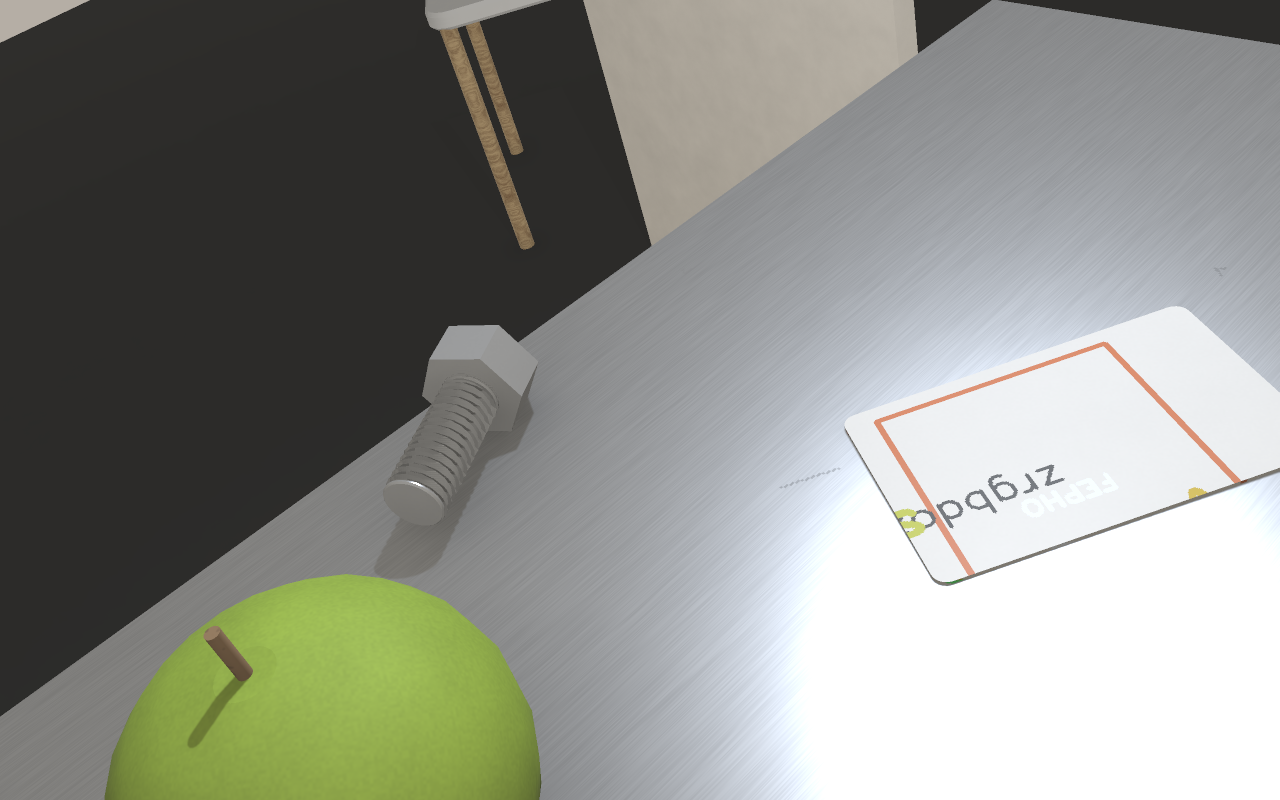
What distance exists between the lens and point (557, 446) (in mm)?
283

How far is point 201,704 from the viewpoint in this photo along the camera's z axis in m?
0.163

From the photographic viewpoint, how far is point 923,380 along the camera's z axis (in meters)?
0.269

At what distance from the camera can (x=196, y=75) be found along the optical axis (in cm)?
320.0

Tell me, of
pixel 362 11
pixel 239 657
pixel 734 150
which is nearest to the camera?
pixel 239 657

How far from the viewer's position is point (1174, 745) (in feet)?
0.620

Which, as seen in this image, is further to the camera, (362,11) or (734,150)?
(362,11)

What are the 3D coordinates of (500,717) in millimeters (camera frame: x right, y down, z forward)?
(-22, 50, 174)

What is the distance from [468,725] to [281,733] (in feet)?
0.088

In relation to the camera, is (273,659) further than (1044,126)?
No

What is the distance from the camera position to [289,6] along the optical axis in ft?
11.358

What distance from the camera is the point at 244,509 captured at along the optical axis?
1712 millimetres

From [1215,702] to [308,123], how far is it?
2815mm

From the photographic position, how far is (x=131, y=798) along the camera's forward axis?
0.161 m

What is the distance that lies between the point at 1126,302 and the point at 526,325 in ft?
5.430

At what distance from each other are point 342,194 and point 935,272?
2.281m

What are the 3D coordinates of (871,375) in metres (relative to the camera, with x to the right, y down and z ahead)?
(0.057, -0.006, 0.275)
